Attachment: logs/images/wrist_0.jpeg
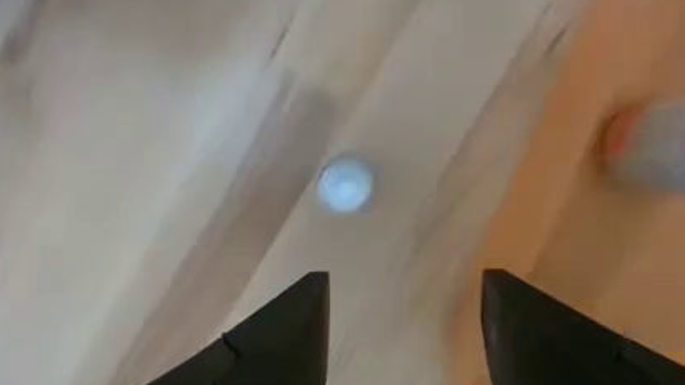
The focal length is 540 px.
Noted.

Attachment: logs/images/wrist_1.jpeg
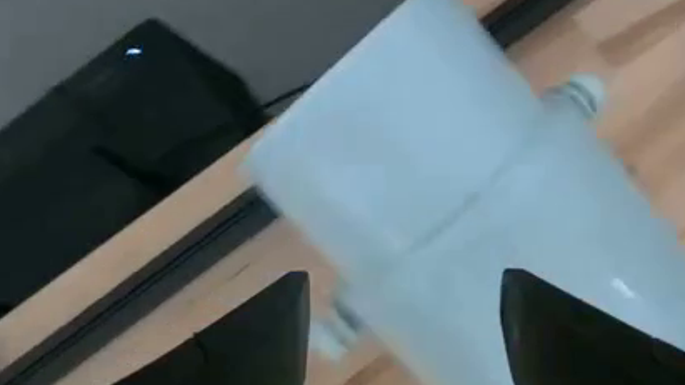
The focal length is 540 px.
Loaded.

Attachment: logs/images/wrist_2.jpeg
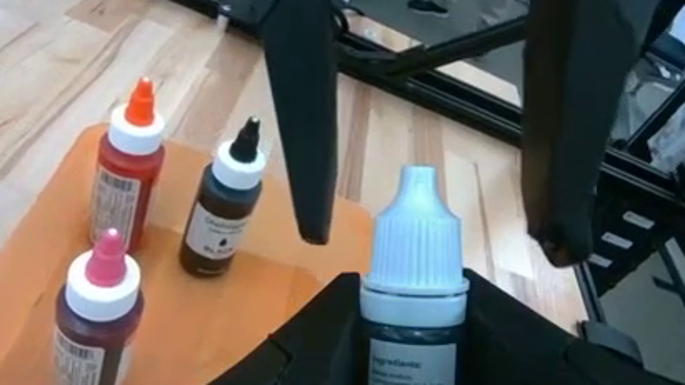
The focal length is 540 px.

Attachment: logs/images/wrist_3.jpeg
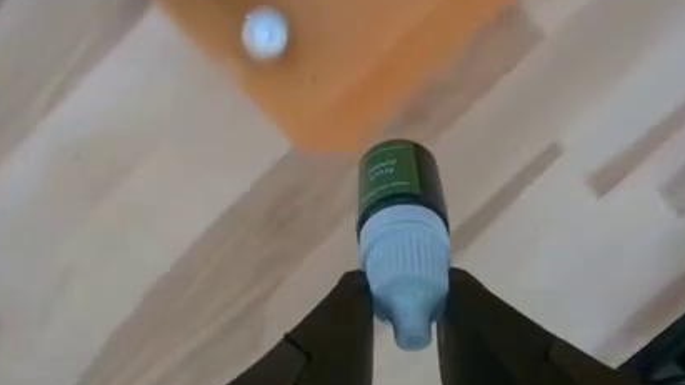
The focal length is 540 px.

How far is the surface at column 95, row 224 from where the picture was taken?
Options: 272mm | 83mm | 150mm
272mm
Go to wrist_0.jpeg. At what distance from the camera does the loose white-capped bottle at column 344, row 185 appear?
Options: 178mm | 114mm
178mm
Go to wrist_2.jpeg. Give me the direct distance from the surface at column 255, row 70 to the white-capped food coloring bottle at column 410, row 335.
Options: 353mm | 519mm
519mm
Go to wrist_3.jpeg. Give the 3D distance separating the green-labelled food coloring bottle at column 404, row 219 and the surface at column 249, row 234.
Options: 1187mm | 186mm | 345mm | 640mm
186mm
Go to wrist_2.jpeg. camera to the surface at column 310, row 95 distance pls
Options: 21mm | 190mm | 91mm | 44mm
91mm
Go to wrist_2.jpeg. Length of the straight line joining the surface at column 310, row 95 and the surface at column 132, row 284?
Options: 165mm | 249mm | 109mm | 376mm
165mm
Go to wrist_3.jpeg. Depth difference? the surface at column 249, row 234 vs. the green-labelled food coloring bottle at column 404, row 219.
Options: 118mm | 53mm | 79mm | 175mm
175mm
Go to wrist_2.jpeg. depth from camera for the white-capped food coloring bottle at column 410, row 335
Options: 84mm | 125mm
84mm
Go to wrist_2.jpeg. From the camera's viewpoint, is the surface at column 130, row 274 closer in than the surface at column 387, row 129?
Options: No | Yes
Yes
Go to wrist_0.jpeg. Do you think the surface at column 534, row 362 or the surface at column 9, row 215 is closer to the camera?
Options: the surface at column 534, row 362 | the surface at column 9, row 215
the surface at column 534, row 362
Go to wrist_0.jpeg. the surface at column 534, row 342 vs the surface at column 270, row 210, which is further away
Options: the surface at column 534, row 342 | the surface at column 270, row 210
the surface at column 270, row 210
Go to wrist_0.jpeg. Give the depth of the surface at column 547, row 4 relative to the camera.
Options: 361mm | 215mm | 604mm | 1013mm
215mm
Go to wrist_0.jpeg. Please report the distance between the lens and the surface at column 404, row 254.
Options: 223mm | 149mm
223mm
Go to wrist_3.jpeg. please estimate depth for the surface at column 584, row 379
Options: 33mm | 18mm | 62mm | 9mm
62mm
